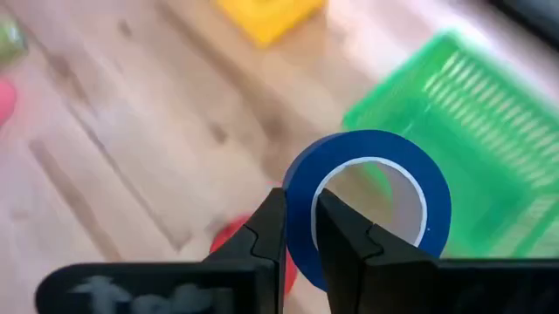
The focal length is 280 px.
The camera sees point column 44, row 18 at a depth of 0.273 m.
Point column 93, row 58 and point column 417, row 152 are 0.287 m apart.
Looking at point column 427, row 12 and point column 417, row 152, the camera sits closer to point column 417, row 152.
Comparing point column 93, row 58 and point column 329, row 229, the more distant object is point column 93, row 58.
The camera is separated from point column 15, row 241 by 0.214 m.
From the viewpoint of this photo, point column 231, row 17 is 0.266 m away.
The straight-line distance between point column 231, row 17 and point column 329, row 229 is 0.245 m.
